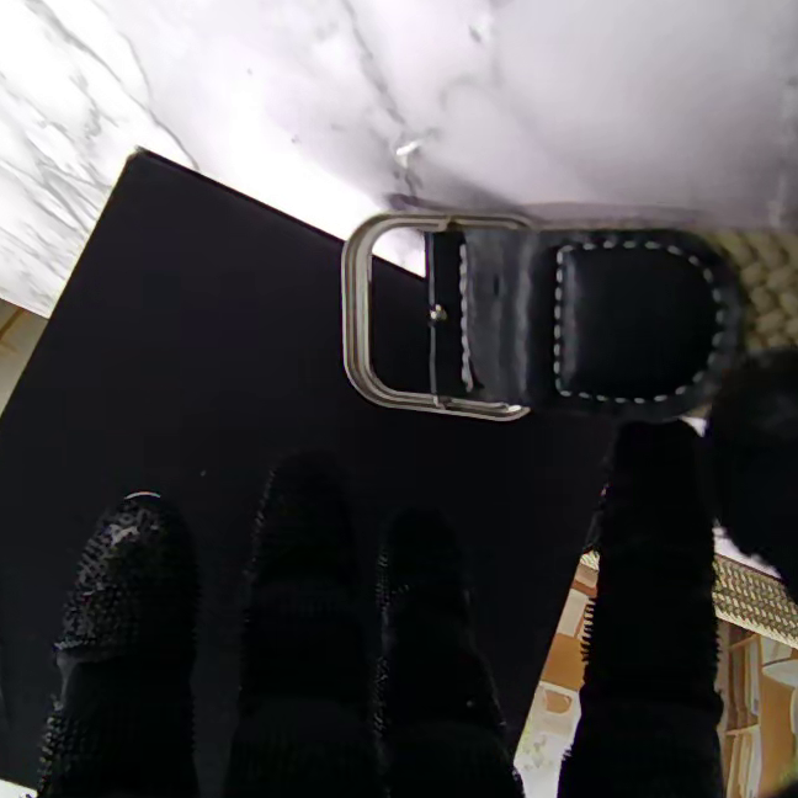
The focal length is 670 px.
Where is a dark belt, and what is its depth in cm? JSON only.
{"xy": [584, 315], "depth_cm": 11.6}
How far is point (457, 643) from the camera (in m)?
0.113
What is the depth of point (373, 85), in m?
0.111
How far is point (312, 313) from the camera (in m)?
0.166
